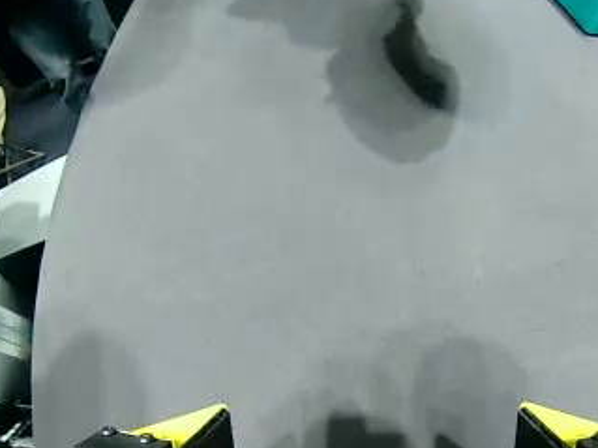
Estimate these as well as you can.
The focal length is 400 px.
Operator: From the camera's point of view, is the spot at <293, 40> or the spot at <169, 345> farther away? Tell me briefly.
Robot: the spot at <293, 40>
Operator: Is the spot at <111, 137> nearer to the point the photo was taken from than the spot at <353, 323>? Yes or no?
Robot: No.
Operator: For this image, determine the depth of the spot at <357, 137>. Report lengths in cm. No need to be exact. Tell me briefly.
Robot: 32 cm from the camera.
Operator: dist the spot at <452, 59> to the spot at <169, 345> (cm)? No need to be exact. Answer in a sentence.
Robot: I get 36 cm.
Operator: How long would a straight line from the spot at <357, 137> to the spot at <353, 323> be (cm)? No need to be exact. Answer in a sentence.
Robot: My estimate is 15 cm.
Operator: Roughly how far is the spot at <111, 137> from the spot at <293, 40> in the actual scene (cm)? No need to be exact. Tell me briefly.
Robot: roughly 23 cm
